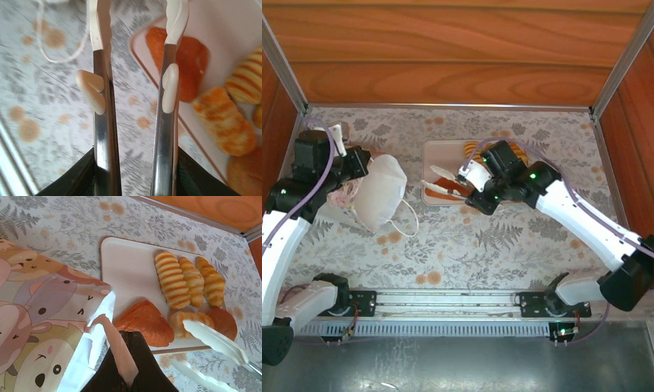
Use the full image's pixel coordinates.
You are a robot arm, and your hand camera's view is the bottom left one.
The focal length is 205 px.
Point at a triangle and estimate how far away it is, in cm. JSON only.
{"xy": [145, 323], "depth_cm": 39.8}
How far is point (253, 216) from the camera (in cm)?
80.4
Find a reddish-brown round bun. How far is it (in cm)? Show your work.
Position in the image: (224, 323)
Opposite edges: (215, 308), (233, 340)
Size in the image = sqrt((233 - 215)^2 + (340 - 308)^2) = 37 px
Real size: about 8.8 cm
Depth = focal length * real size / size in the image = 205 * 8.8 / 37 = 48.8 cm
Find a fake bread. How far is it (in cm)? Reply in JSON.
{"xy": [171, 278], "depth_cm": 48.9}
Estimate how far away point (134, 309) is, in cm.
41.8
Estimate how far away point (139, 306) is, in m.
0.43
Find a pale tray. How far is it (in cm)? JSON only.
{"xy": [129, 265], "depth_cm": 49.3}
